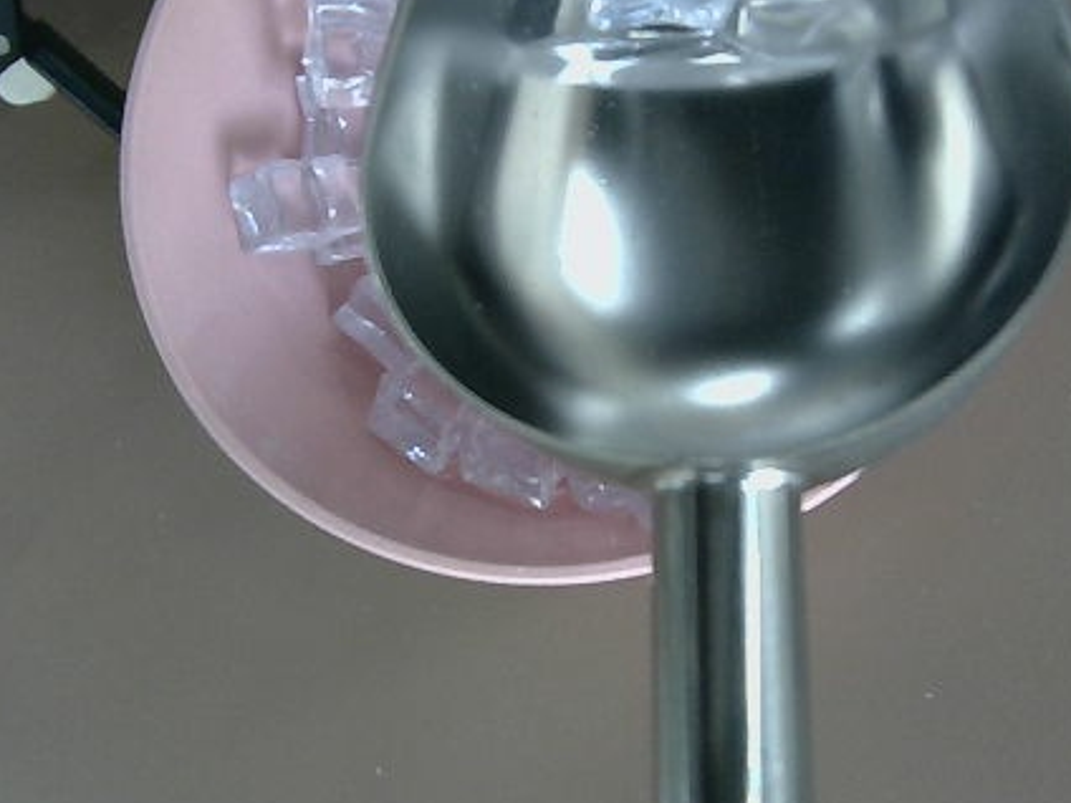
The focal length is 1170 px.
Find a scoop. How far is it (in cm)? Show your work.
Pixel: (716, 261)
Edge pixels: (367, 218), (956, 401)
Size in the image = √((956 - 367)² + (401 - 218)²) = 617 px
Physical size ≈ 6.7 cm
Depth = focal length · physical size / size in the image = 1170 · 6.7 / 617 = 12.7 cm
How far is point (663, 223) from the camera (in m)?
0.122
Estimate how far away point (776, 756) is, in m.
0.096
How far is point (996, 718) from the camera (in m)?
0.281
